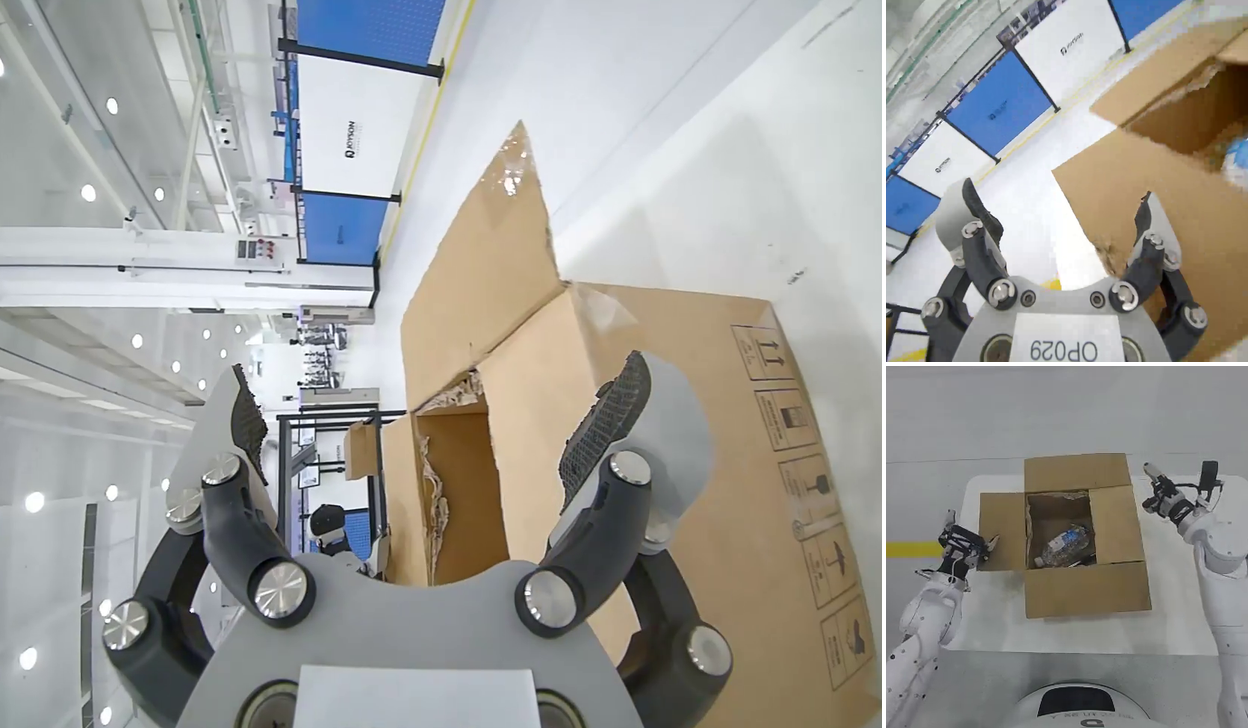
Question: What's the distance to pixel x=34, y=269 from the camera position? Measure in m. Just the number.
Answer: 2.71

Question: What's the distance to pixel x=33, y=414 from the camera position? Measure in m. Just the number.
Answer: 3.29

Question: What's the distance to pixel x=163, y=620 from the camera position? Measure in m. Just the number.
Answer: 0.06

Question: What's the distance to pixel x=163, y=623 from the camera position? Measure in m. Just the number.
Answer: 0.06

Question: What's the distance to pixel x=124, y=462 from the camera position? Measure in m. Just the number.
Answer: 4.54

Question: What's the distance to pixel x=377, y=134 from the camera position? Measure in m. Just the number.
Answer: 2.98

